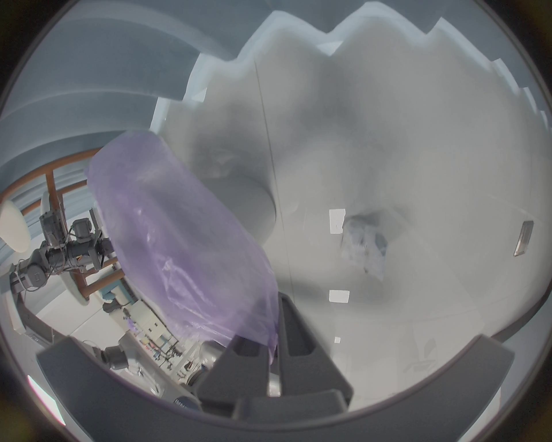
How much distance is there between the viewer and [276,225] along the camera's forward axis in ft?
1.18

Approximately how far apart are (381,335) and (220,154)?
0.75 metres

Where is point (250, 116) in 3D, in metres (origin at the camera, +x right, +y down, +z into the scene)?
(-0.051, -0.225, 0.277)

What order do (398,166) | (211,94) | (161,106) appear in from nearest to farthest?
1. (398,166)
2. (211,94)
3. (161,106)

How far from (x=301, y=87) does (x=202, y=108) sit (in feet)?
0.83

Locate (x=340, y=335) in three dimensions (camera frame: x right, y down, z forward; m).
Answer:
(0.237, 0.409, 0.428)

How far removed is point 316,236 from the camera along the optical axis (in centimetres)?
33.1

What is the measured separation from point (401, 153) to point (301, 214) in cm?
23.5

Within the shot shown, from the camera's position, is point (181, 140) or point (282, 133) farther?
point (181, 140)

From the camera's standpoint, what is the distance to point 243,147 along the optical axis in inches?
12.20

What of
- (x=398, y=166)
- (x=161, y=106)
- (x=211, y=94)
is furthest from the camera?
(x=161, y=106)

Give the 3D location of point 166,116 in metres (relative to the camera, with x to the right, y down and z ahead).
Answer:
(-0.345, -0.339, 0.352)

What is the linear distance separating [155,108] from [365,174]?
2.063 feet

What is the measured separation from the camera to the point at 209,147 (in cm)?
34.0

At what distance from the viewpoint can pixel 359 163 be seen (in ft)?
0.79

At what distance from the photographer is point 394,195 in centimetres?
23.5

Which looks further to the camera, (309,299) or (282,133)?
(309,299)

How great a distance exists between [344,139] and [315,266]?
29.0cm

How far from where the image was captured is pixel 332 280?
1.170 feet

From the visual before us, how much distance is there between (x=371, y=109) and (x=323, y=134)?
0.10 m

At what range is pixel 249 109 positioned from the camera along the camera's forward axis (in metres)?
0.27

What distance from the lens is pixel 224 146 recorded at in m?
0.33
